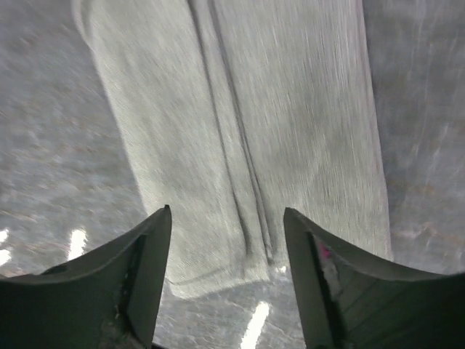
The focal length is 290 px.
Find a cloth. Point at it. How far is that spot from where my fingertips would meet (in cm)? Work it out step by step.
Where the fingertips would meet: at (227, 215), depth ≈ 14.9 cm
Cloth: at (241, 98), depth ≈ 18.8 cm
Forward = object depth - fingertip depth = 18.8 - 14.9 = 3.9 cm
Right of the fingertips ≈ 0.9 cm
Down from the fingertips ≈ -7.1 cm
Distance = sqrt(forward^2 + right^2 + down^2) = sqrt(3.9^2 + 0.9^2 + (-7.1)^2) = 8.2 cm
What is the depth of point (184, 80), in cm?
19.3
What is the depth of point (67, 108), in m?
0.217
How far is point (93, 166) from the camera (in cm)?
22.5
